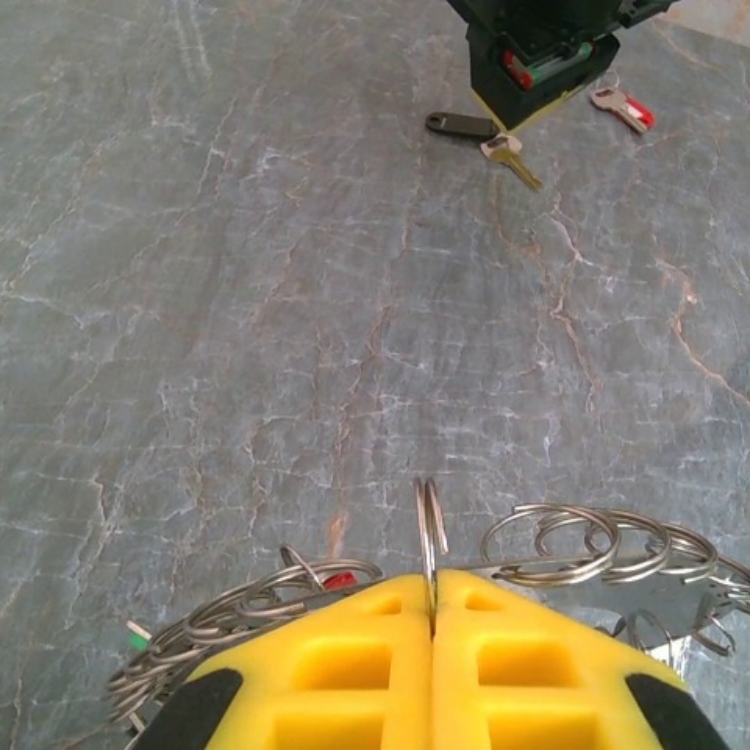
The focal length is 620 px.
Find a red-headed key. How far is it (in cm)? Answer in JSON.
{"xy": [624, 107], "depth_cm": 43.7}
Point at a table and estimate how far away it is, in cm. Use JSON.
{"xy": [244, 313], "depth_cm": 29.5}
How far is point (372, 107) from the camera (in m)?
0.406
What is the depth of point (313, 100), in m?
0.402
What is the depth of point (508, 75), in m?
0.298
